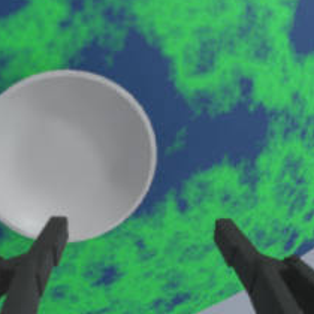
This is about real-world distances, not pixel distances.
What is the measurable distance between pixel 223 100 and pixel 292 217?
0.159 metres

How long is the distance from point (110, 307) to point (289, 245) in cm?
19.9

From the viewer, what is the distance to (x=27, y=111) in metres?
0.152

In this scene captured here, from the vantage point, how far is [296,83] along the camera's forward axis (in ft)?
0.718

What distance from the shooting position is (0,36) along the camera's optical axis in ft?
0.448

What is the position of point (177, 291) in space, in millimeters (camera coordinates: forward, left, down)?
(262, -20, 125)

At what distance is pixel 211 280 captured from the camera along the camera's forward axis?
0.274 meters

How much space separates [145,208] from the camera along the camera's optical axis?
21.2cm

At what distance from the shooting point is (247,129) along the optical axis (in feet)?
0.713

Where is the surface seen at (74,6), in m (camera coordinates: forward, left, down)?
(0.145, 0.044, -0.081)

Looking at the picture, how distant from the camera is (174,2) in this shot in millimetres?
163

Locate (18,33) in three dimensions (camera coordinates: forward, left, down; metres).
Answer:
(0.140, 0.073, -0.066)

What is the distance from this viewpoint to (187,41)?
0.575 ft

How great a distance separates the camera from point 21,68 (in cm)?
14.7
